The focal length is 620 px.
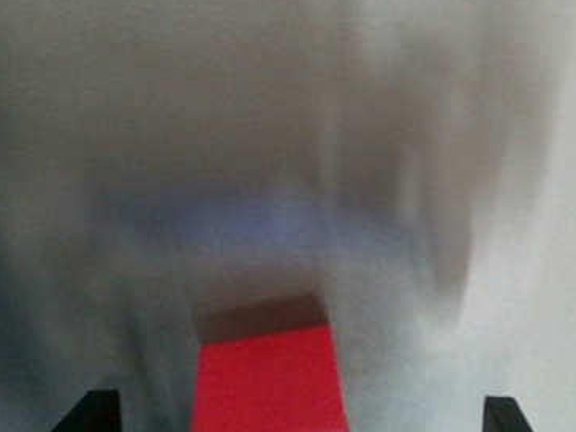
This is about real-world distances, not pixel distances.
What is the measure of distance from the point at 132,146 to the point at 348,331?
2.99 inches

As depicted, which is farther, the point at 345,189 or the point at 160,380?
the point at 160,380

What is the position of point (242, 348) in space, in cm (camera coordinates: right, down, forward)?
(-1.1, 3.4, 15.9)

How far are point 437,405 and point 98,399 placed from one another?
0.325 ft

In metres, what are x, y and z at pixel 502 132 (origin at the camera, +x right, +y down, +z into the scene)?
(0.050, -0.020, 0.138)

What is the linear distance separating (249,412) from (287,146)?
6.0cm

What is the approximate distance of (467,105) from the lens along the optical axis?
0.134 m

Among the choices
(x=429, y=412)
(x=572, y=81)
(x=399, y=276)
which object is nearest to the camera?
(x=572, y=81)

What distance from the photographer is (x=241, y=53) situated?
4.97 inches

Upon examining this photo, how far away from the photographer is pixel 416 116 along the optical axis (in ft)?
0.443

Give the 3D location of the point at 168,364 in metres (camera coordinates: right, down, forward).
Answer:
(-0.032, 0.040, 0.171)

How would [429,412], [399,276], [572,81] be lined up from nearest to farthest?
[572,81], [399,276], [429,412]

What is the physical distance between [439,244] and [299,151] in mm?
45

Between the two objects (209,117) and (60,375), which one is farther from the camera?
(60,375)

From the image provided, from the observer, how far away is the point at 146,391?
17.6 cm

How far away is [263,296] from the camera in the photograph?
0.526 feet

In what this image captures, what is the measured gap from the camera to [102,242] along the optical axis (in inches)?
5.87

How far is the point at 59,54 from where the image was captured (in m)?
0.125

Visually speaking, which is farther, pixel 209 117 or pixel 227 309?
pixel 227 309

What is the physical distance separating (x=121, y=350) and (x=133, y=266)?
2.8cm

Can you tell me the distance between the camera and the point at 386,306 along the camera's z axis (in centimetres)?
16.4

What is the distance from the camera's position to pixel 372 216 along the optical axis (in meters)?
0.149

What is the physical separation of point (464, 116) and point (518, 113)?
0.013m
